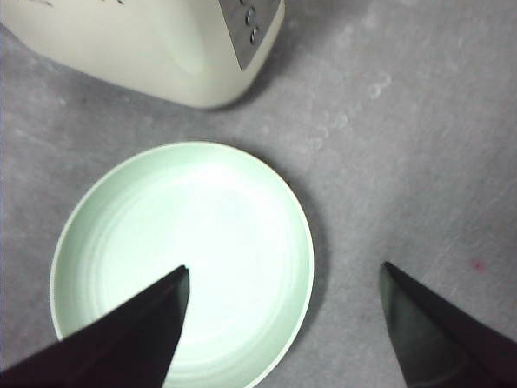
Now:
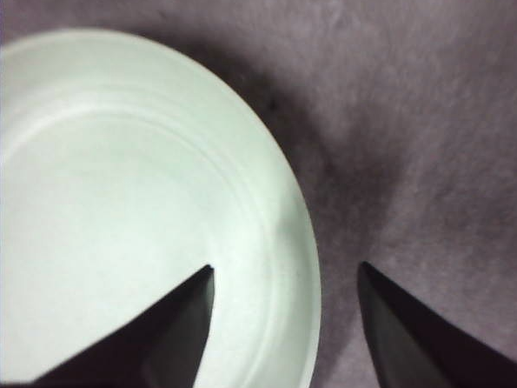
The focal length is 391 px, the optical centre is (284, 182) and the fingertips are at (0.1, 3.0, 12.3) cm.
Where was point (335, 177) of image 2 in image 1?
[319, 217]
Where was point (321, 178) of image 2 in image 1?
[312, 218]
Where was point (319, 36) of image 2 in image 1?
[311, 154]
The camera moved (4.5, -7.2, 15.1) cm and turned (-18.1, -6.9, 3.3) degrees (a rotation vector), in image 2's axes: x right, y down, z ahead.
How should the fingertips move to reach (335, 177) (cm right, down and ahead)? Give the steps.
In image 1: (319, 217)
Lens distortion: small
With the camera's turn undone = (319, 217) rotated by (18.1, 6.9, -3.3) degrees = (367, 88)
Disparity in y = 88 - 177 = -89 px
Pixels from centre = 88 - 182 = -94 px
Depth = (focal length * move down - pixels from centre * move ahead) / disparity = (391 * (-7.2) - (-94) * 15.1) / (-89) = (-2815.2 - (-1419.4)) / (-89) = -1395.8 / (-89) = 15.7 cm
Right of the camera = (x - centre x) * depth / focal length = (335 - 284) * 15.7 / 391 = 2.0 cm
Down from the camera = (y - centre y) * depth / focal length = (177 - 182) * 15.7 / 391 = -0.2 cm
From the fingertips = (right, down, depth) - fingertips = (2.0, -0.2, 15.7) - (0.1, 3.0, 12.3) = (1.9, -3.2, 3.4) cm
Would closing now pinch that exact spot? no
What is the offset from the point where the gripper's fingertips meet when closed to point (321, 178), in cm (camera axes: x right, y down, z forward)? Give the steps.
In image 1: (312, 218)
Lens distortion: small
With the camera's turn undone = (312, 218) rotated by (18.1, 6.9, -3.3) degrees = (360, 89)
Disparity in y = 89 - 178 = -89 px
Pixels from centre = 89 - 182 = -93 px
Depth = (focal length * move down - pixels from centre * move ahead) / disparity = (391 * (-7.2) - (-93) * 15.1) / (-89) = (-2815.2 - (-1404.3)) / (-89) = -1410.9 / (-89) = 15.9 cm
Right of the camera = (x - centre x) * depth / focal length = (321 - 284) * 15.9 / 391 = 1.5 cm
Down from the camera = (y - centre y) * depth / focal length = (178 - 182) * 15.9 / 391 = -0.2 cm
From the fingertips = (right, down, depth) - fingertips = (1.5, -0.2, 15.9) - (0.1, 3.0, 12.3) = (1.4, -3.2, 3.6) cm
Would closing now pinch that exact spot? no
